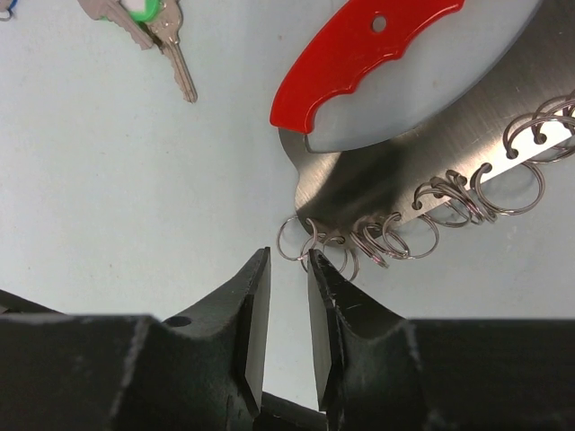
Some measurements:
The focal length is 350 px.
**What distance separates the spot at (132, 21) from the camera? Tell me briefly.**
171 mm from the camera.

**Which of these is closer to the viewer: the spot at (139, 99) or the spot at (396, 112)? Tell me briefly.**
The spot at (396, 112) is nearer.

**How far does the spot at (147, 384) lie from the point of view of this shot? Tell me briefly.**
I'd say 34 mm.

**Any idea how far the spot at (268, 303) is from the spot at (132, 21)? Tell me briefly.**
That's roughly 151 mm.

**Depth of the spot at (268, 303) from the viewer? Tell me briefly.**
130 mm.

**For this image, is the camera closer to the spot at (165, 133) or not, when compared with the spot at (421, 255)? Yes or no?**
No.

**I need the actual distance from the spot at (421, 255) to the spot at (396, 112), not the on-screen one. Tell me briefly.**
Somewhere around 60 mm.

